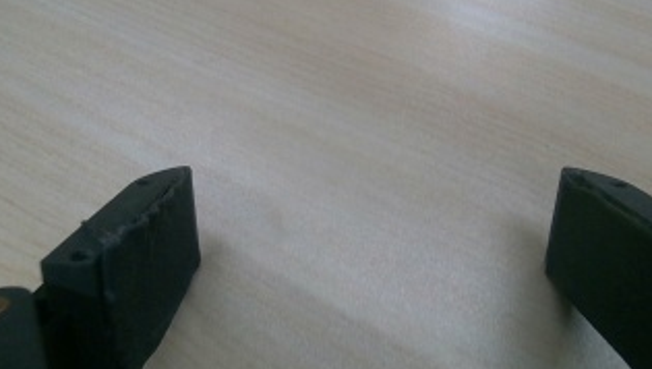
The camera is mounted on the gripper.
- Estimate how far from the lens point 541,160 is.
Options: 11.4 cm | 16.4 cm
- 11.4 cm
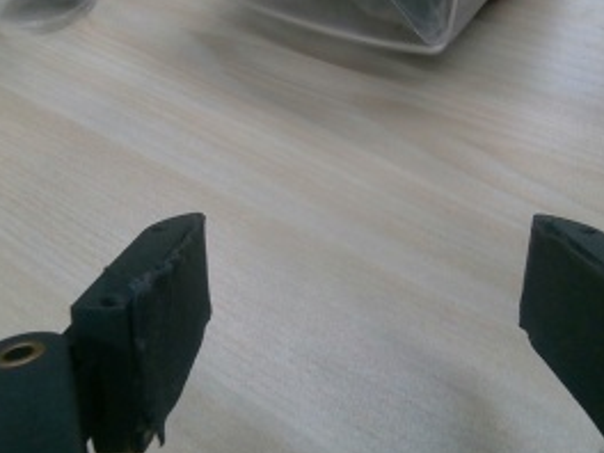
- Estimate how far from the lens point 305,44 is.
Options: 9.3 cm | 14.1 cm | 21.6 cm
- 21.6 cm
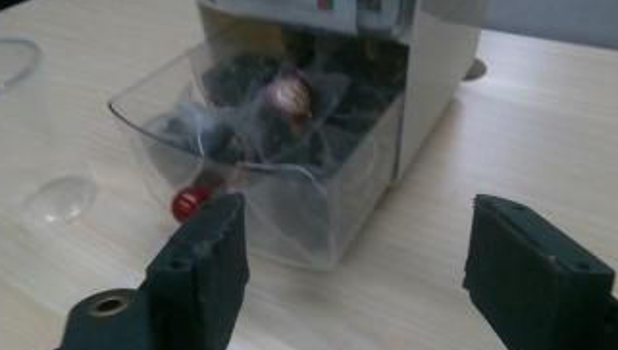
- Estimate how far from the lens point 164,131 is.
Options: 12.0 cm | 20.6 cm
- 20.6 cm
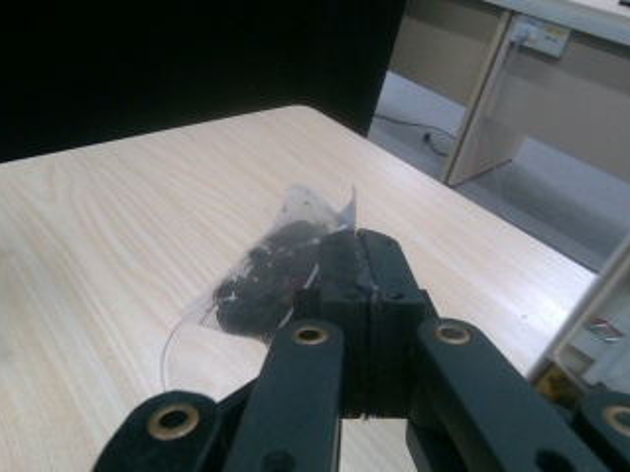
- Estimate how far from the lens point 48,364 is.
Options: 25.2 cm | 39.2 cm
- 25.2 cm
